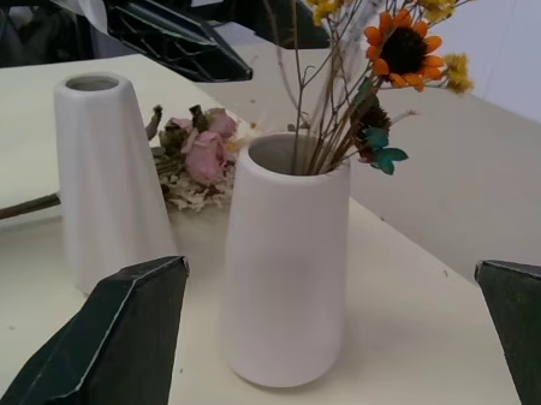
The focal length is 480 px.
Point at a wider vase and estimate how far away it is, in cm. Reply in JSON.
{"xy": [286, 236], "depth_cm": 22.8}
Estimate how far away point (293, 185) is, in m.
0.216
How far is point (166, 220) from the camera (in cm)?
32.7
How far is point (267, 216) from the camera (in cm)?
22.6
